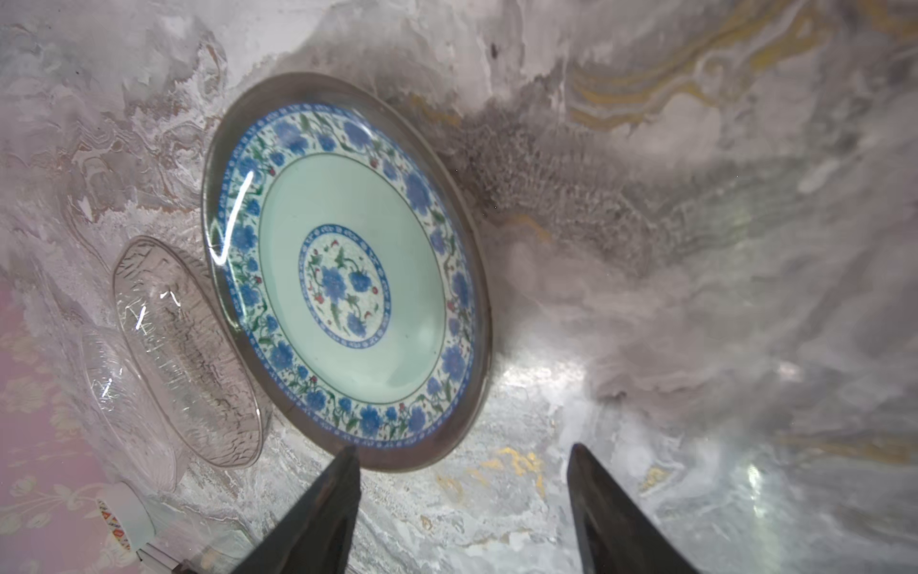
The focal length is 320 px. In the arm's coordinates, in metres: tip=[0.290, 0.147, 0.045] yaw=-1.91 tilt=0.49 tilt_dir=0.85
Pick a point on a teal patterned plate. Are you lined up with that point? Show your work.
Teal patterned plate: pixel (348, 278)
Where the gripper would land: (502, 395)
Error right in the picture ≈ -0.070 m
Error up in the picture ≈ 0.037 m
Picture right, in the arm's axes = (cos(yaw), sin(yaw)) = (cos(-1.91), sin(-1.91)) = (-0.333, -0.943)
Picture up, in the arm's axes = (-sin(yaw), cos(yaw)) = (0.943, -0.333)
Move = error right · picture right + error up · picture up = -0.070 · (-0.333, -0.943) + 0.037 · (0.943, -0.333) = (0.058, 0.054) m
Goal = tip + move = (0.290, 0.147) + (0.058, 0.054) = (0.348, 0.201) m
Distance to move = √(0.058² + 0.054²) = 0.079 m
Lined up (within 0.02 m)? 0.079 ≥ 0.02, so no
